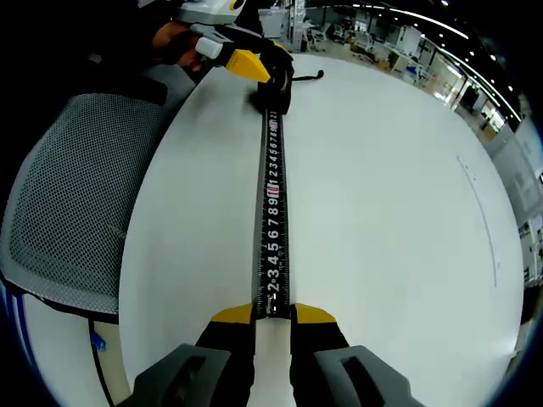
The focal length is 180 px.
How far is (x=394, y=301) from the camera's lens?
11.8 cm

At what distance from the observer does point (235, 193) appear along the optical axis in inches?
6.24

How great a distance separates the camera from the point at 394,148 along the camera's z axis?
186 mm

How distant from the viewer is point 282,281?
0.12 meters

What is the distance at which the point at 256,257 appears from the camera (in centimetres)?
13.3

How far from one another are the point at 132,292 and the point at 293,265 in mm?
153

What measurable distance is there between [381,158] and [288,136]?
0.369 feet

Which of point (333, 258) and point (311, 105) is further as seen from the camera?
point (311, 105)

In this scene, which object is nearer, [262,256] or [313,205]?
[262,256]

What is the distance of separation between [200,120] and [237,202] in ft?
0.47

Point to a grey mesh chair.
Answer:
(59, 213)

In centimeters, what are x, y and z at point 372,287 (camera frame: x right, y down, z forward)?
(8.1, 5.9, 12.5)

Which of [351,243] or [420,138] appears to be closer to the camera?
[351,243]

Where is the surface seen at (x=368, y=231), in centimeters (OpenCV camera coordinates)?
(8.3, 1.5, 14.3)

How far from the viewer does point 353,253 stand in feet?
0.45

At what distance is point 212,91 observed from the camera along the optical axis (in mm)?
245

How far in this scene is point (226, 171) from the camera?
16.8 cm

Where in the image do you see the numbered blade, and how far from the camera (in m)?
[271,213], 0.145 m

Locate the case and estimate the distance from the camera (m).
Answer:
[276,85], 0.192 m

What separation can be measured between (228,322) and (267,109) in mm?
233
